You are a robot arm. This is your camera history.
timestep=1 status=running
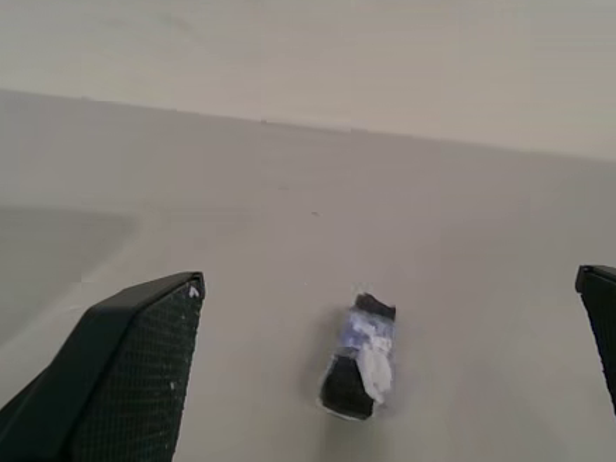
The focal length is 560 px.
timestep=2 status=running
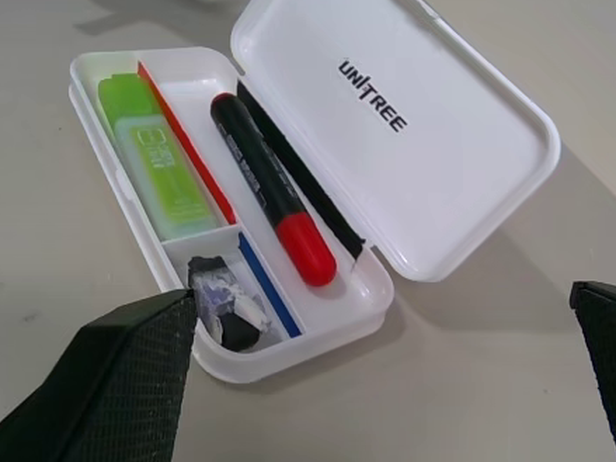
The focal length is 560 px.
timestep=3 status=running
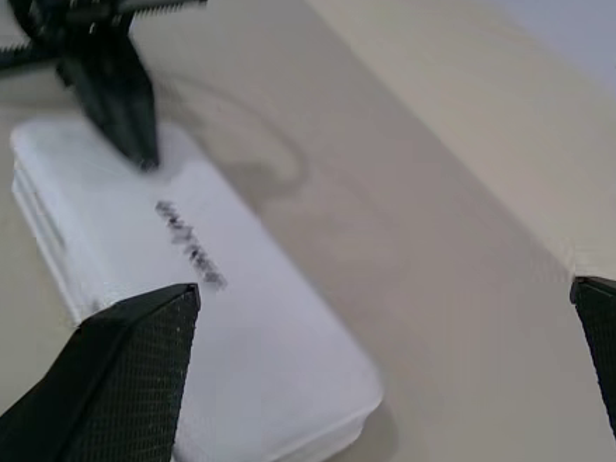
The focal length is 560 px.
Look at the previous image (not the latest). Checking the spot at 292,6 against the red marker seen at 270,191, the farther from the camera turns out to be the spot at 292,6.
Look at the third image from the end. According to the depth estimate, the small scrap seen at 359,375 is 6.5 inches from the camera.
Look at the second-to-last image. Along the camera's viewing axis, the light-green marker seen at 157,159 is 11.1 inches out.
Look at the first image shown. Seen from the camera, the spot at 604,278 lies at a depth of 3.6 inches.
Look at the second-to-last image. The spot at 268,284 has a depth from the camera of 9.9 inches.
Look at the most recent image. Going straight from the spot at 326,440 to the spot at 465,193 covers 10.6 inches.
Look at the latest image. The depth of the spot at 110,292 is 9.0 inches.
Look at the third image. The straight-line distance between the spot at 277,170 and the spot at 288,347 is 6.4 inches.
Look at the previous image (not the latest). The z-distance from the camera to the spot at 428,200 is 10.7 inches.
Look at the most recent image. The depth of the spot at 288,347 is 9.2 inches.
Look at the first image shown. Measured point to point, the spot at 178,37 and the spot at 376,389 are 12.0 inches apart.
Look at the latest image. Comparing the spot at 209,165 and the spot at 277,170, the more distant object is the spot at 277,170.
